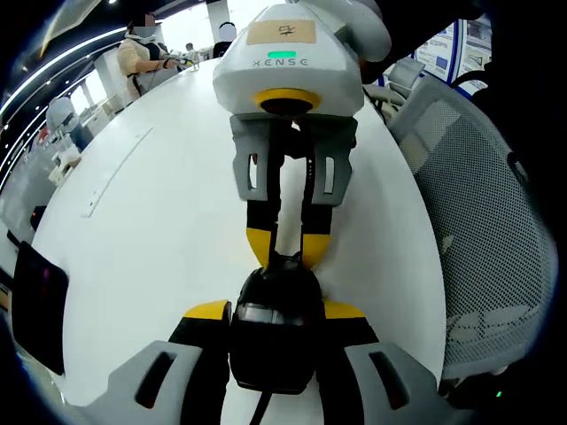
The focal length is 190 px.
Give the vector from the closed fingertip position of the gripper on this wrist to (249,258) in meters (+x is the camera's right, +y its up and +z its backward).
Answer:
(-0.034, 0.016, -0.067)

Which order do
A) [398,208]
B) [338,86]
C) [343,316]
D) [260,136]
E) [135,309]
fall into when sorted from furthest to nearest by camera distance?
[398,208] > [135,309] > [260,136] > [343,316] > [338,86]

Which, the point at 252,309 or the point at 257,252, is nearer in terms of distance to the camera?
the point at 252,309

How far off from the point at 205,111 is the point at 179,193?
0.286m

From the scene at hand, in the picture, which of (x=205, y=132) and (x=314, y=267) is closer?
(x=314, y=267)

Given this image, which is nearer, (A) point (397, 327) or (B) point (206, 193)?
(A) point (397, 327)

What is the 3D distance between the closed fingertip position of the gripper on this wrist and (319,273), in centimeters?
6.6

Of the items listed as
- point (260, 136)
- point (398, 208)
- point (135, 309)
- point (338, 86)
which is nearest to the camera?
point (338, 86)

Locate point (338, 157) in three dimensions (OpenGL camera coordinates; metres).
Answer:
(0.040, 0.039, -0.117)

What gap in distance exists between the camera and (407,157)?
0.292 metres

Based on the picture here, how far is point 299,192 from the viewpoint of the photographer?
0.225m

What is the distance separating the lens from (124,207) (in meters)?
0.235

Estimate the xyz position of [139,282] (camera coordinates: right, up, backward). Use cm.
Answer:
(-16.5, -7.9, -16.6)

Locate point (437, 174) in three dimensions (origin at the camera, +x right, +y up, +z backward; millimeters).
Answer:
(257, 67, -221)

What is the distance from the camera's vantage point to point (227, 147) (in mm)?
289

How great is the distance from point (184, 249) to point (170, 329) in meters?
0.092

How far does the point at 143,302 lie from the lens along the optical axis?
6.05 inches

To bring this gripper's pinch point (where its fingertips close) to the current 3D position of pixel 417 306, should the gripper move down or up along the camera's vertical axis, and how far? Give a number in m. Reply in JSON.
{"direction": "down", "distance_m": 0.036}

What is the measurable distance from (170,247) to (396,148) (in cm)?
38.0

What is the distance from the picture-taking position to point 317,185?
0.127 metres

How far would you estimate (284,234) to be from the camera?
0.643 ft

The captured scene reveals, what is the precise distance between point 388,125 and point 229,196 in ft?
1.116

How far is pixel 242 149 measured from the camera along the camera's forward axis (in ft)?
0.420

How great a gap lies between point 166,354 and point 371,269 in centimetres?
18.2

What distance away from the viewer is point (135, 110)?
587 millimetres

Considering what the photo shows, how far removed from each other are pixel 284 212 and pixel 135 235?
208 millimetres

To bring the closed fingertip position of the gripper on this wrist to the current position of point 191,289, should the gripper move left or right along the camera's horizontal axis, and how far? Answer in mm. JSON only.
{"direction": "left", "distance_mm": 92}
